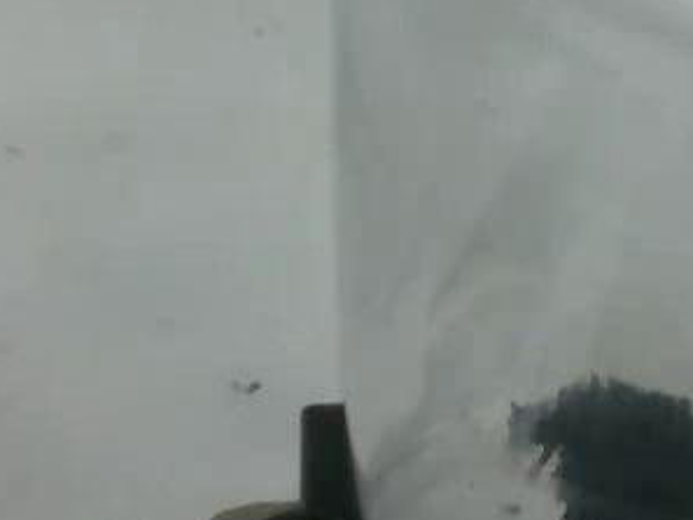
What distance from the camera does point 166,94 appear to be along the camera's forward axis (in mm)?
418

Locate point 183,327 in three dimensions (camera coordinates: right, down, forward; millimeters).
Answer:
(-43, 18, 370)

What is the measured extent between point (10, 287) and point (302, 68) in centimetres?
11.0

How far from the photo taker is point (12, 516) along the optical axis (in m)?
0.340

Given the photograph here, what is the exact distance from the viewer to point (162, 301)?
1.229 ft

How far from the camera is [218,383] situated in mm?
360

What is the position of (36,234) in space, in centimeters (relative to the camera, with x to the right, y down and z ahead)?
(-8.6, -0.7, 38.9)

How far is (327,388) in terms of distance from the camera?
0.359m

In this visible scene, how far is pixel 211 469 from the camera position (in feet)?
1.134

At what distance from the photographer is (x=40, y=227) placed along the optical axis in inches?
15.35

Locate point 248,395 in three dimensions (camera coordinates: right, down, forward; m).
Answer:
(-0.025, 0.034, 0.357)

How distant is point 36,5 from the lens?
441 mm

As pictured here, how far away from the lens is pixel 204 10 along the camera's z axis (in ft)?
1.436
